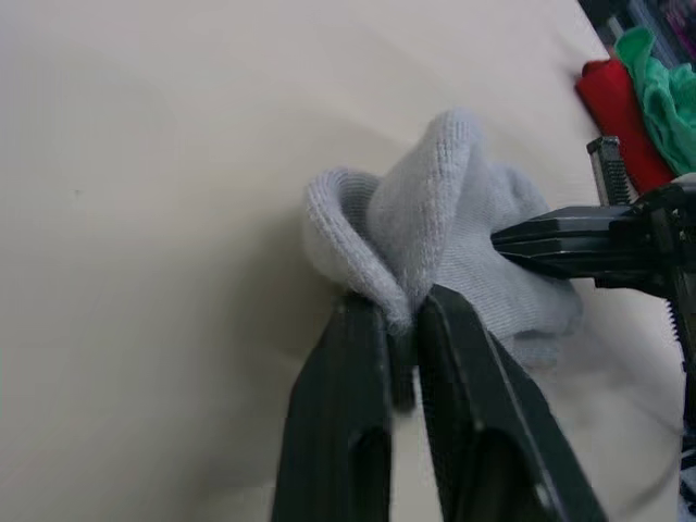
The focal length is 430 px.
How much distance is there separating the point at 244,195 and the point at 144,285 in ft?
0.116

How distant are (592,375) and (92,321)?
203mm

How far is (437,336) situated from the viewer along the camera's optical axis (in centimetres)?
7.1

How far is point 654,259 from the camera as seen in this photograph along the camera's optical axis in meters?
0.178

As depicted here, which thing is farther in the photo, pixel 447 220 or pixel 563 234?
pixel 563 234

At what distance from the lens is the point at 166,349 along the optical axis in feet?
0.296

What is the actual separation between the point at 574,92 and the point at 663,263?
0.846 ft

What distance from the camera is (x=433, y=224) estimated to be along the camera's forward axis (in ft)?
0.263

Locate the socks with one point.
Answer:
(457, 249)

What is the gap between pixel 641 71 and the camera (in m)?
0.408

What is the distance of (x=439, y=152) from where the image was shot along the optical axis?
0.087 metres

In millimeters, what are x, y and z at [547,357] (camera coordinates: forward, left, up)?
(157, -74, -36)

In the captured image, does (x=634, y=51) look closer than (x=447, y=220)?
No

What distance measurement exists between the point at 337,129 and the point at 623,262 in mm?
131

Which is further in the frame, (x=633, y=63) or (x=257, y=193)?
(x=633, y=63)

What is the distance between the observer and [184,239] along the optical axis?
0.100 m

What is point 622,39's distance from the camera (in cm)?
43.5

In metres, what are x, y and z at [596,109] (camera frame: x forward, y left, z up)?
(0.398, -0.235, 0.141)
